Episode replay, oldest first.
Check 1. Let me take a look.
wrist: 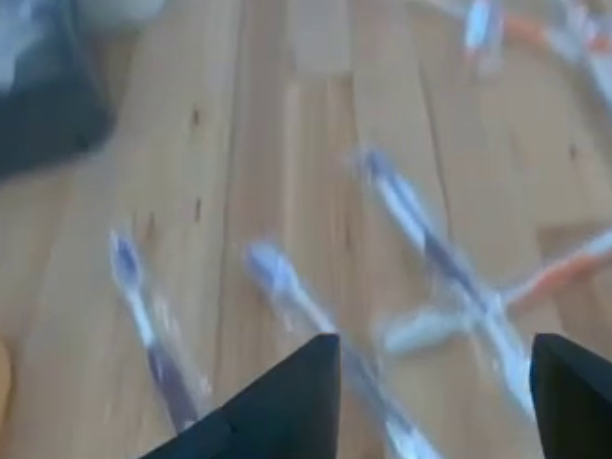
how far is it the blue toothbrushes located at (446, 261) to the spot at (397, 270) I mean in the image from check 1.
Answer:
Close to 1.0 inches.
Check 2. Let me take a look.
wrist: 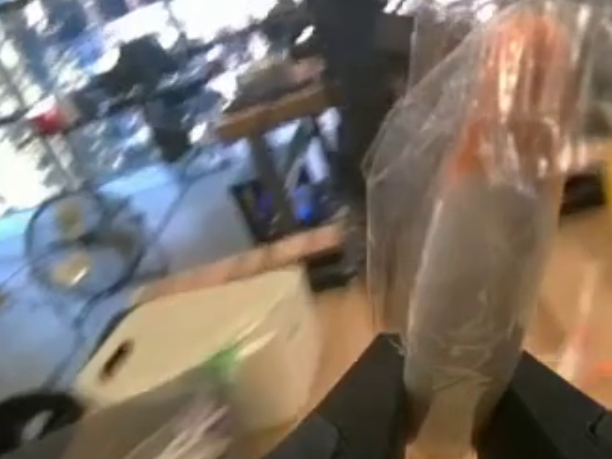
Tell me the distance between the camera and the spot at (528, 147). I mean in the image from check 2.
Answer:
Its depth is about 2.9 inches.
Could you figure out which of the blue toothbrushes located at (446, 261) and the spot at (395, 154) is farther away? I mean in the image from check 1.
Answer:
The spot at (395, 154) sits farther back.
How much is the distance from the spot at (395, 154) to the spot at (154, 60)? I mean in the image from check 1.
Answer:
Roughly 7.9 inches in a straight line.
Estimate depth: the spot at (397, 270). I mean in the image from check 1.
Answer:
Estimated at 11.9 inches.
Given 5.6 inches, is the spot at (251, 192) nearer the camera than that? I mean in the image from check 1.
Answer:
Nope.
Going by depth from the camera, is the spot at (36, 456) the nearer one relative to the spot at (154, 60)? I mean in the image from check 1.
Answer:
Yep.
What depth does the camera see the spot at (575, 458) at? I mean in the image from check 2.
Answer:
About 2.3 inches.
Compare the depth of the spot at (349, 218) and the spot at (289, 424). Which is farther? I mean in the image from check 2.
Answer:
I think the spot at (349, 218).
